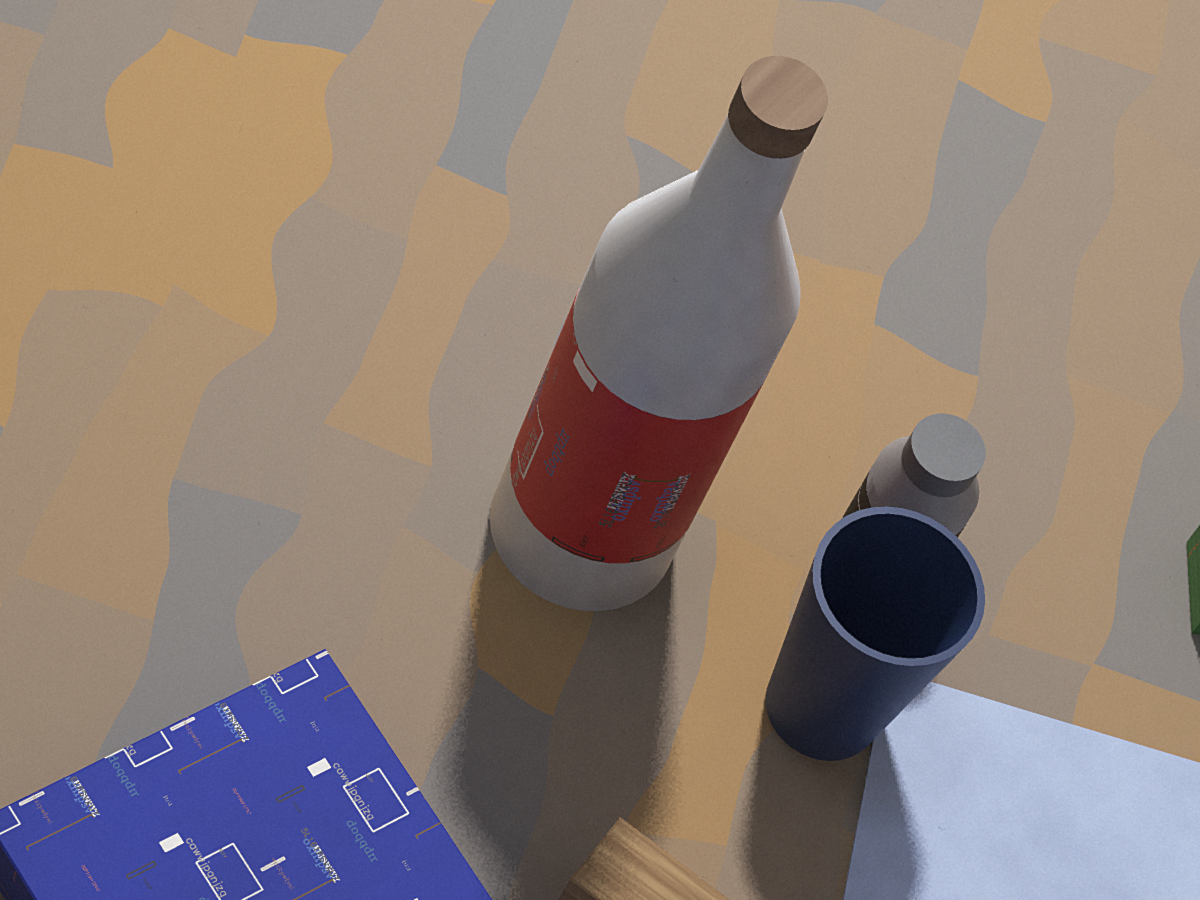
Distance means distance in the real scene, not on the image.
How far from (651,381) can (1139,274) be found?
366 millimetres

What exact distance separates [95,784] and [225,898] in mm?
64

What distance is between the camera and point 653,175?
1.596 meters

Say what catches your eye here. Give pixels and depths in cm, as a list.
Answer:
- cup (887,608): 145.5 cm

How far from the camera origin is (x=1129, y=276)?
1.627 meters

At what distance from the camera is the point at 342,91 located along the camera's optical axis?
5.185ft

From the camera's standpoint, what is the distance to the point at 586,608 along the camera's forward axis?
1.479m

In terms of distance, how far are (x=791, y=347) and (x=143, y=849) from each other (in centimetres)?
37.5

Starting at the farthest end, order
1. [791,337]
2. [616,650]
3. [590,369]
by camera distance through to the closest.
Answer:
[791,337]
[616,650]
[590,369]

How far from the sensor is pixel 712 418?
1.360 m

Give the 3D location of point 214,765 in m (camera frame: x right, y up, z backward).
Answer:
(-0.141, -0.116, -1.375)

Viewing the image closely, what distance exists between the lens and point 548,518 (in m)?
1.437

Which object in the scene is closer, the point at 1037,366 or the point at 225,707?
the point at 225,707

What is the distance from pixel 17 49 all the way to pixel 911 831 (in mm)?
488

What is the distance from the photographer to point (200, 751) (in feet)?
4.517

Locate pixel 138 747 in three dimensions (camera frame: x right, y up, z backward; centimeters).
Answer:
(-16.9, -10.9, -137.2)

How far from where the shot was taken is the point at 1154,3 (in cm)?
170.9

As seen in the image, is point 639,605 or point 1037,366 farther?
point 1037,366
